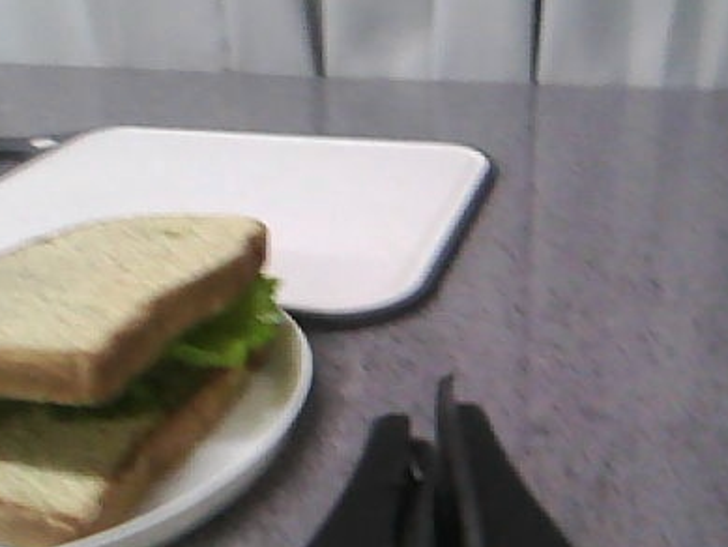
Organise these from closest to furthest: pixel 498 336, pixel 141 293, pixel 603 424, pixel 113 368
pixel 113 368 → pixel 141 293 → pixel 603 424 → pixel 498 336

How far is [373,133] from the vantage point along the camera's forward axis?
66.9cm

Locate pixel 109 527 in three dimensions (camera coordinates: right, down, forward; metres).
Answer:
(-0.079, 0.079, 0.298)

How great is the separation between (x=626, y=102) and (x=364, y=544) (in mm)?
676

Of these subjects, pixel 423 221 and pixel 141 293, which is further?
pixel 423 221

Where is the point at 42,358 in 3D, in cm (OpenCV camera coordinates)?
(-9.5, 2.5, 28.2)

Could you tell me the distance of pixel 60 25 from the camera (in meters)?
0.89

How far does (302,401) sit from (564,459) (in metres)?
0.10

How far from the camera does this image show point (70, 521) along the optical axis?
0.952 ft

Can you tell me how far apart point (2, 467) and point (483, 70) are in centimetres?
57.4

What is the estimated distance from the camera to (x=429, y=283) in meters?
0.44

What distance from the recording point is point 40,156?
25.40 inches

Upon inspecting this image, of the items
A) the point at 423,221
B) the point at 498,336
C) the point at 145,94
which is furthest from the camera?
the point at 145,94

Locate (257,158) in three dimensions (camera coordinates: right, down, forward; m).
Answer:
(-0.071, -0.077, 0.617)

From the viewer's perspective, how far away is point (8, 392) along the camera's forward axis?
28.8 centimetres

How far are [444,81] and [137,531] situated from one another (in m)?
0.58

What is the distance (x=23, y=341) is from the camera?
289 mm

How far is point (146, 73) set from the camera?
2.806 feet

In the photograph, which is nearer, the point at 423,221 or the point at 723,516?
the point at 723,516

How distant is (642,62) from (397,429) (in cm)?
70.7

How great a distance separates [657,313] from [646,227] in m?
0.10

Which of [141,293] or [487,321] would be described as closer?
[141,293]

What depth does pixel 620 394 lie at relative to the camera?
1.198ft
